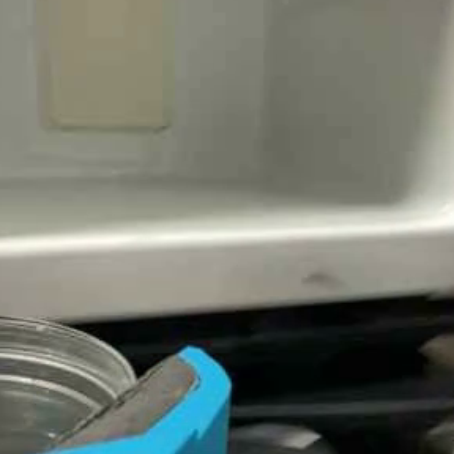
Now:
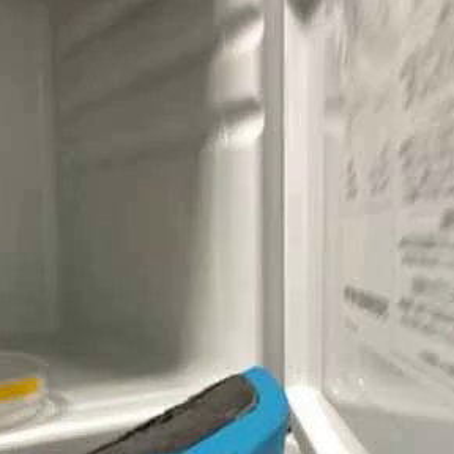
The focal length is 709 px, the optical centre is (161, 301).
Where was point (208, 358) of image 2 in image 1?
[439, 186]
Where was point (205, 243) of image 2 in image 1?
[449, 69]
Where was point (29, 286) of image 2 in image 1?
[235, 129]
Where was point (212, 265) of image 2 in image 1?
out of view
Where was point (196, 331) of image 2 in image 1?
[426, 161]
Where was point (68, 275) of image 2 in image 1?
[274, 118]
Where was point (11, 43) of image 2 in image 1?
out of view
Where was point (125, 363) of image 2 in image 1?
[342, 196]
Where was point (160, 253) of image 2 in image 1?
[390, 85]
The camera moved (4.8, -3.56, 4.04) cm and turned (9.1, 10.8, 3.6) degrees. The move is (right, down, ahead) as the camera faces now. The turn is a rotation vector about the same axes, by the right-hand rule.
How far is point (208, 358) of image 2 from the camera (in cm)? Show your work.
Match in image 1: (439, 186)
Lens distortion: small
Without the rotation = (439, 186) rotated by (-9.1, -10.8, -3.6) degrees = (287, 291)
Disparity in x = 287 - 208 = 79 px
Pixels from centre = 287 - 161 = 126 px
Depth = (focal length × move right - pixels from centre × move ahead) / disparity = (709 × 4.8 - 126 × 4.04) / 79 = (3403.2 - 509.04) / 79 = 2894.16 / 79 = 36.6 cm
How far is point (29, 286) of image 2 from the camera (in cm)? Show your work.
Match in image 1: (235, 129)
Lens distortion: small
Without the rotation = (235, 129) rotated by (-9.1, -10.8, -3.6) degrees = (93, 245)
Disparity in x = 93 - 29 = 64 px
Pixels from centre = 93 - 161 = -68 px
Depth = (focal length × move right - pixels from centre × move ahead) / disparity = (709 × 4.8 - (-68) × 4.04) / 64 = (3403.2 - (-274.72)) / 64 = 3677.92 / 64 = 57.5 cm
